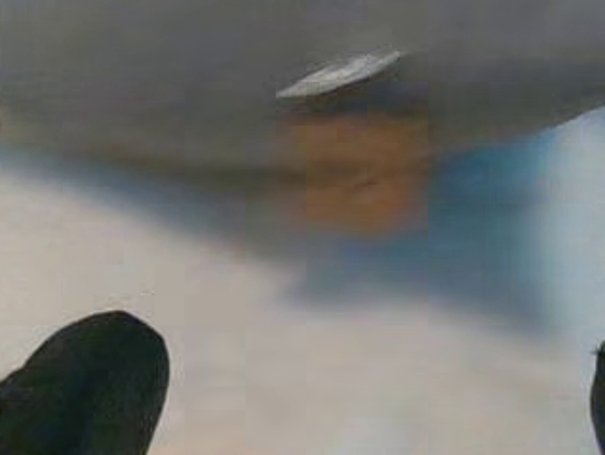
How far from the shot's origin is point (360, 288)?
0.957ft

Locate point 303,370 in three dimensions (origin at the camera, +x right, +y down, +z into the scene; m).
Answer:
(0.001, 0.050, 0.271)

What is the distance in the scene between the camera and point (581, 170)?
0.333 metres

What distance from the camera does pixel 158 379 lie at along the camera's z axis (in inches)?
4.08

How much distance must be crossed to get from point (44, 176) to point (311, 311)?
127mm

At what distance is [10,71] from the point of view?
0.288 metres

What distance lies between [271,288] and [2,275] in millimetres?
101

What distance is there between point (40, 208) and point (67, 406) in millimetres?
254

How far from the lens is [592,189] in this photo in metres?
0.327

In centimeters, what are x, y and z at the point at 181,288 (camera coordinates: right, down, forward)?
(-4.4, 2.3, 29.0)

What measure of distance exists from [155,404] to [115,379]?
0.61 inches

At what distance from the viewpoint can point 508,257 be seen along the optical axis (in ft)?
0.993

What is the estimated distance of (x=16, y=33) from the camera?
28.5 cm

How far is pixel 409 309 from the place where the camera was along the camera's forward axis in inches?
11.30

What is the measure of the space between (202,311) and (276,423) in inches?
2.04

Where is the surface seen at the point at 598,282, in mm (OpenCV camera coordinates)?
(115, 22, 300)

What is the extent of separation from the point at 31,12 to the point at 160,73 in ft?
0.187

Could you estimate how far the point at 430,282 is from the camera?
0.965 ft
